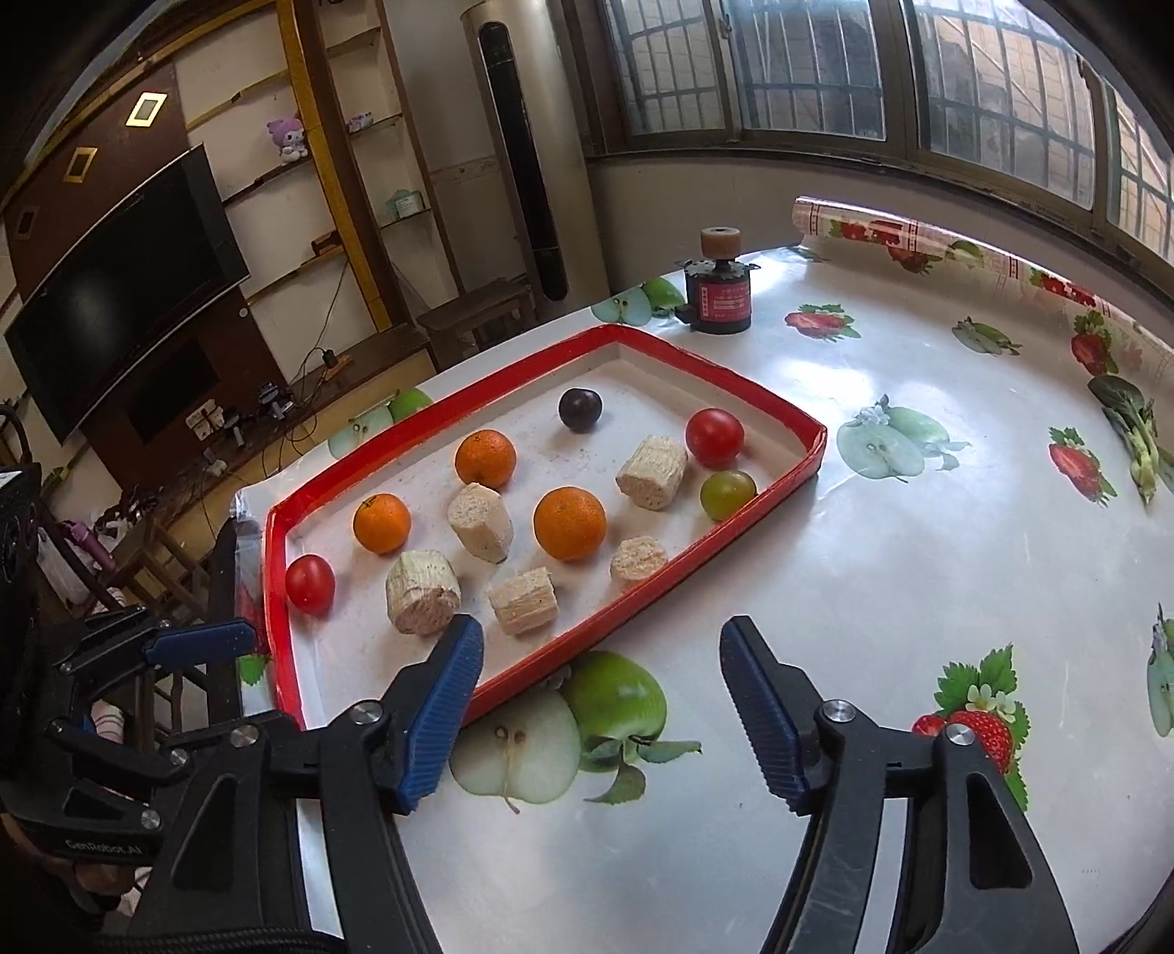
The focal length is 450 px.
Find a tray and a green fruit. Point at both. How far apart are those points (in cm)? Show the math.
Tray: at (344, 657), depth ~ 20.1 cm
Green fruit: at (727, 492), depth ~ 21.1 cm
Gap in the image plane ~ 21.4 cm
Depth gap = 21.1 - 20.1 = 1.0 cm
Distance = sqrt(gap in the image plane**2 + depth gap**2) = sqrt(21.4**2 + 1.0**2) = 21.4 cm
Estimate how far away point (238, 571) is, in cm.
22.4
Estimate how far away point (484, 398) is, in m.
0.317
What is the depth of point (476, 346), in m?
2.018
